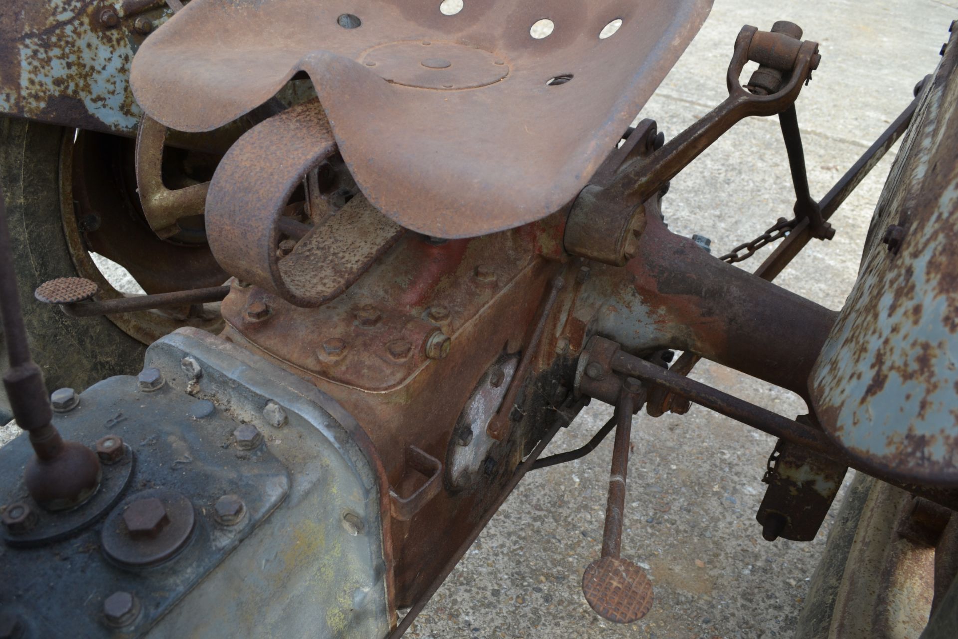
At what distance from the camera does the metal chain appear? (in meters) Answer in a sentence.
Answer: It's about 1.577 meters away.
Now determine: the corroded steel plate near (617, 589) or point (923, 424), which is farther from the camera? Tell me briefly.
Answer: Farther: the corroded steel plate near (617, 589)
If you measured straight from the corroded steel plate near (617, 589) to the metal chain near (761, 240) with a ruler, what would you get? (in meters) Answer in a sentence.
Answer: It comes to 0.723 meters.
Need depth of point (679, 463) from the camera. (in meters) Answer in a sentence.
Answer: I'd estimate 1.821 meters.
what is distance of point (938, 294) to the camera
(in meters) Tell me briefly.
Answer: 0.828 meters from the camera.
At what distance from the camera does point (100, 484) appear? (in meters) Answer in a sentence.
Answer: It's about 0.883 meters away.
